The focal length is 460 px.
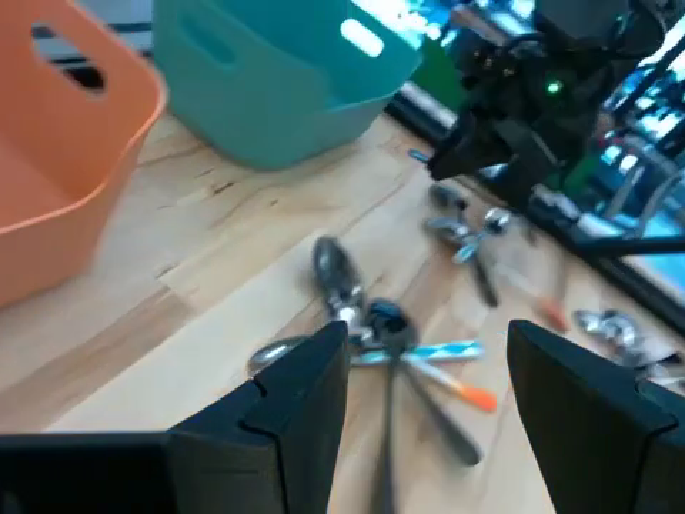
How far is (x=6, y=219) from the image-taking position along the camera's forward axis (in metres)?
0.292

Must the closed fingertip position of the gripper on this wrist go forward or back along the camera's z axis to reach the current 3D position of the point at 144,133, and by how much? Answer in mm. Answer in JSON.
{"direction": "forward", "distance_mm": 120}

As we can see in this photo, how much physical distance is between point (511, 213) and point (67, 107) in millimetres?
532

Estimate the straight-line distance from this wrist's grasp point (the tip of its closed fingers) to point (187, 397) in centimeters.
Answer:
20.0

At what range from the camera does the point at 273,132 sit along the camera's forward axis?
40.9cm

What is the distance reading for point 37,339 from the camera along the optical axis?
25.6 cm

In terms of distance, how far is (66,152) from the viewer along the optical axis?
30.3 cm

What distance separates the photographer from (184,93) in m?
0.423

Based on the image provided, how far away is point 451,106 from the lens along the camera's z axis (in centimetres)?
180.7

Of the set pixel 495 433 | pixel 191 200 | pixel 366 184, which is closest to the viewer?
pixel 495 433

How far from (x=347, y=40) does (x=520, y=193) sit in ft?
1.031

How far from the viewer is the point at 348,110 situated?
45.5 centimetres

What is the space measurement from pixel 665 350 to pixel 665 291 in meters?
0.125

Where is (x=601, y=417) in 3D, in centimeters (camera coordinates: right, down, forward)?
(3.9, 2.4, 6.5)

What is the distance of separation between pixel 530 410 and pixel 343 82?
579 mm

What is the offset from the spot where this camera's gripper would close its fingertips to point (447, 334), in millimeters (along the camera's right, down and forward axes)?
(72, 48, 292)

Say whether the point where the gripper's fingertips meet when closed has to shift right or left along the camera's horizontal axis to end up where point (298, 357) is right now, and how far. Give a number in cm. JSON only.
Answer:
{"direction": "left", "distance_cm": 2.9}

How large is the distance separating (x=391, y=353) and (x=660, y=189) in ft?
7.126

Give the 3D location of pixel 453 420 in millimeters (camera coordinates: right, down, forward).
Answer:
(82, 120, 333)

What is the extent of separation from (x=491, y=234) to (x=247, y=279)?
0.342 metres

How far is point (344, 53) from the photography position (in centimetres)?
59.6

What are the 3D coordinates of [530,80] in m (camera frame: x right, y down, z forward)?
(0.161, -0.152, 0.384)

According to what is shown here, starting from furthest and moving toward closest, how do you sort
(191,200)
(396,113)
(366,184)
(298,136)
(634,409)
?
(396,113) → (366,184) → (298,136) → (191,200) → (634,409)

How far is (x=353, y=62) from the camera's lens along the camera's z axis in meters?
0.594

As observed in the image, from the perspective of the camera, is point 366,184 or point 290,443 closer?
point 290,443

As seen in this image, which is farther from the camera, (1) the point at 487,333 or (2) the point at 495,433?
(1) the point at 487,333
